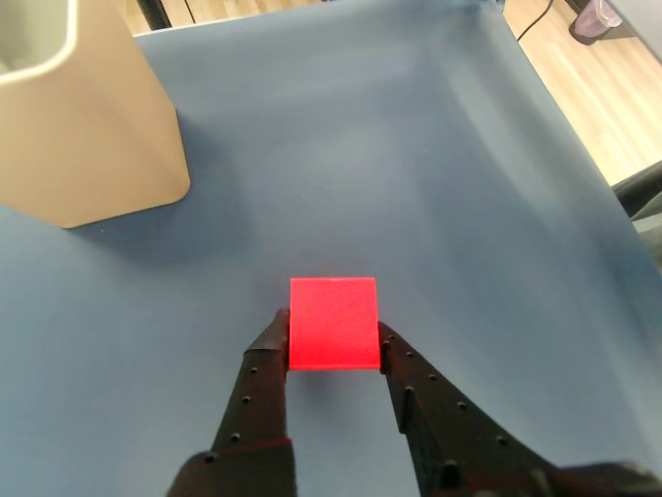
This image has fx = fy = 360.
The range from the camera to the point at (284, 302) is 17.2 cm.
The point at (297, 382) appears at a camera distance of 15.9 cm.
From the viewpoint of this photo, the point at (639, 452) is 16.8 cm away.
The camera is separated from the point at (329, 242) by 18.1 cm.
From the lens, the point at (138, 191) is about 16.8 cm away.
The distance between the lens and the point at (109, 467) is 15.1 cm.
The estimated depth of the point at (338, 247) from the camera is 18.1 cm.
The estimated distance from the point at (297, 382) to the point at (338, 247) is 6.6 cm.
